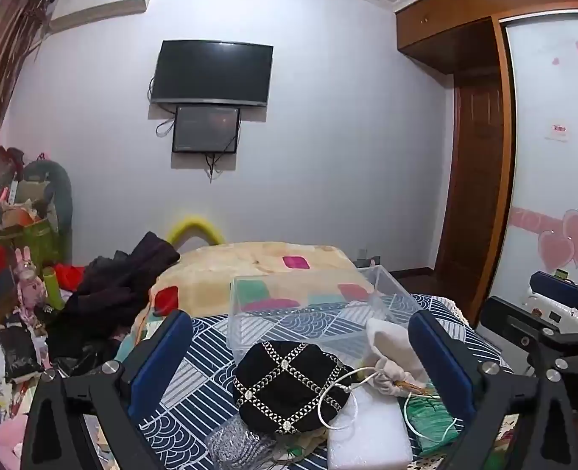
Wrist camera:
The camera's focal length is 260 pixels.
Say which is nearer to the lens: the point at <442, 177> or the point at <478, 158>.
point at <478, 158>
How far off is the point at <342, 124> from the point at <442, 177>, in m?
1.16
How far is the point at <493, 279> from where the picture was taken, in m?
1.10
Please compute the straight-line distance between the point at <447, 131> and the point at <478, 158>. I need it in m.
0.44
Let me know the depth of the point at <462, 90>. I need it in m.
1.73
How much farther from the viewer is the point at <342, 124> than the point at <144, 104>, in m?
0.41
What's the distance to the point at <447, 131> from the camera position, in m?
1.98
